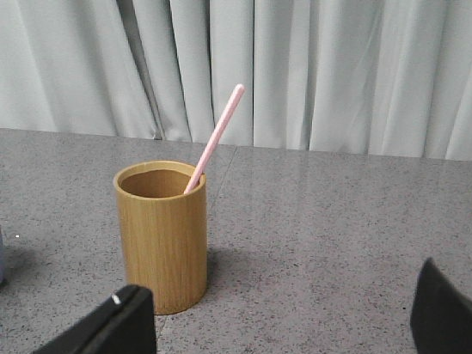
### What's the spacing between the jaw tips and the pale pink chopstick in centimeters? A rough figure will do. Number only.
28

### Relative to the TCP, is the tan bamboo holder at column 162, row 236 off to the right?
no

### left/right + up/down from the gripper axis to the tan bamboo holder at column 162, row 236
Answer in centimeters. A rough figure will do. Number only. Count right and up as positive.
(-10, -9)

